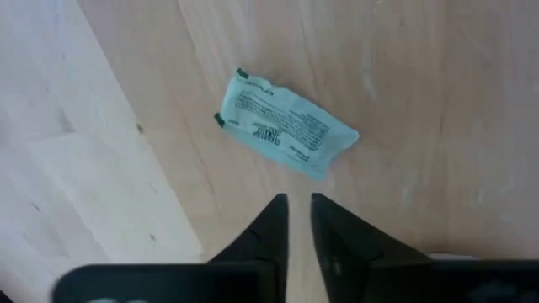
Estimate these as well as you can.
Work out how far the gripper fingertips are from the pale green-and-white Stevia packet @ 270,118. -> 4.0 cm
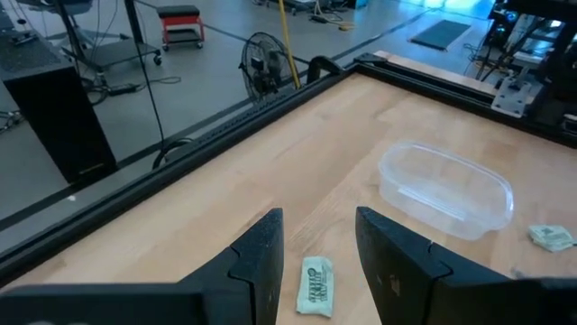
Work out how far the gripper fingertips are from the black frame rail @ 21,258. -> 31.2 cm
